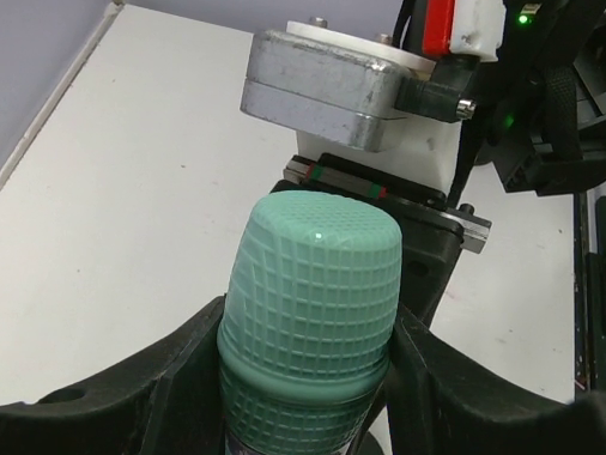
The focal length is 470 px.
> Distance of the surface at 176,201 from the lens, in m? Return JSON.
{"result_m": 0.585}
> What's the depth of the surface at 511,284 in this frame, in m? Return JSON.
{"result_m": 0.550}
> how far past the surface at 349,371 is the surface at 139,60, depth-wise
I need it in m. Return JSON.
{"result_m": 0.587}
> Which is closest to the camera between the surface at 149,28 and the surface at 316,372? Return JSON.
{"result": "surface at 316,372"}
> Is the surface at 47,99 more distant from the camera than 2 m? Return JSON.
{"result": false}
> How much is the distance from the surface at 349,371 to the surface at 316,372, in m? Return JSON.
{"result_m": 0.008}
